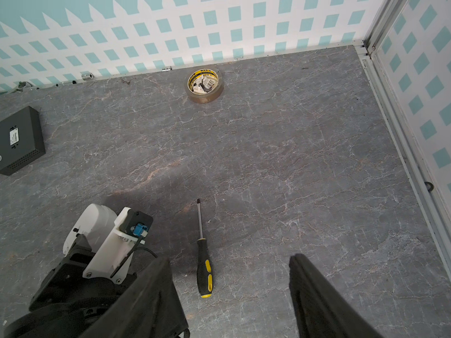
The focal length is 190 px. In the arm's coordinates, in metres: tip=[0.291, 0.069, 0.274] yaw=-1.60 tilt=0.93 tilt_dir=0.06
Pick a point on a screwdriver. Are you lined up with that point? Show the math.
Screwdriver: at (204, 276)
Going straight down, the gripper lands at: (248, 266)
Offset right in the image: about -0.073 m
Offset up in the image: about -0.015 m
Image right, in the arm's axes = (cos(yaw), sin(yaw)) = (cos(-1.60), sin(-1.60)) = (-0.029, -1.000)
Image up, in the arm's axes = (-sin(yaw), cos(yaw)) = (1.000, -0.029)
Move = offset right * image right + offset up * image up = -0.073 * (-0.029, -1.000) + (-0.015) * (1.000, -0.029) = (-0.013, 0.073) m
Goal = tip + move = (0.291, 0.069) + (-0.013, 0.073) = (0.278, 0.142) m
Distance to move = sqrt((-0.013)^2 + 0.073^2) = 0.074 m
Lined up (within 0.02 m)? 0.074 >= 0.02, so no
